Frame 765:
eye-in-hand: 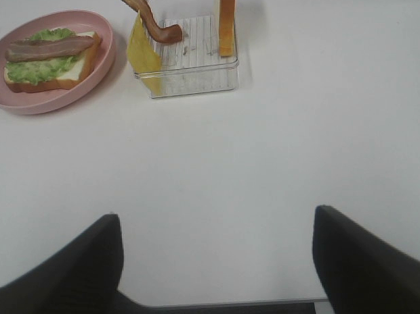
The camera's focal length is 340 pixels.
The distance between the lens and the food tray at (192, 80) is 16.4 in.
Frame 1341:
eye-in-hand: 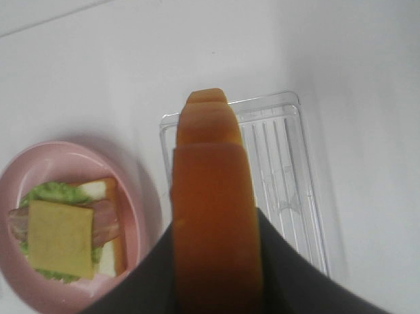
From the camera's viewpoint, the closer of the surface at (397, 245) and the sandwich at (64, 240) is the surface at (397, 245).
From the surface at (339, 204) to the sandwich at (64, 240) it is 11.6 in.
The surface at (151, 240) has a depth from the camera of 15.4 in.
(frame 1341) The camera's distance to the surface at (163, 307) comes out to 2.6 in.
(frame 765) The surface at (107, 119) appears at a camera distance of 17.3 in.
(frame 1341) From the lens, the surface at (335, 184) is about 13.0 in away.
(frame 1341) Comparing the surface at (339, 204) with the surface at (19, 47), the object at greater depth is the surface at (19, 47).
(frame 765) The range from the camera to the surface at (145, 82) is 16.5 in.
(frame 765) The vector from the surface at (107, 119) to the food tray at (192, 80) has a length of 4.9 in.
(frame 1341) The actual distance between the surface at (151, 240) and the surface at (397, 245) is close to 9.9 in.
